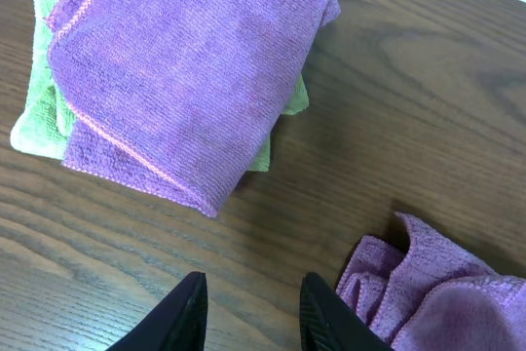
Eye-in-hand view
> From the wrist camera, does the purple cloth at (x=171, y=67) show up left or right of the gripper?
Left!
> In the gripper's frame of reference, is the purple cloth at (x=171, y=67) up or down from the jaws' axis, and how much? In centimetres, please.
Should be 5.0 cm up.
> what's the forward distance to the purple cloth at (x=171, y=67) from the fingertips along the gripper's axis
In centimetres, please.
10.4 cm in the pointing direction.
